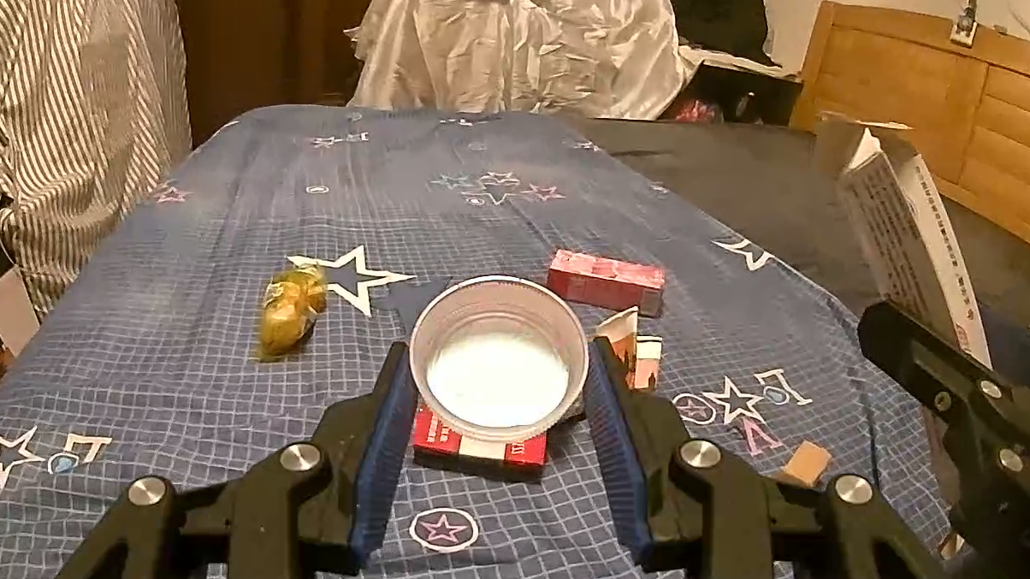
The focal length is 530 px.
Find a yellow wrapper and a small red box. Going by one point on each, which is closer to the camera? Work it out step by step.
Yellow wrapper: at (294, 298), depth ≈ 44.1 cm
Small red box: at (584, 278), depth ≈ 56.4 cm
Comparison: 44.1 < 56.4
Closer: yellow wrapper
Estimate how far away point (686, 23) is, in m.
1.739
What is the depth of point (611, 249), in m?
0.699
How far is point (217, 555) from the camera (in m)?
0.063
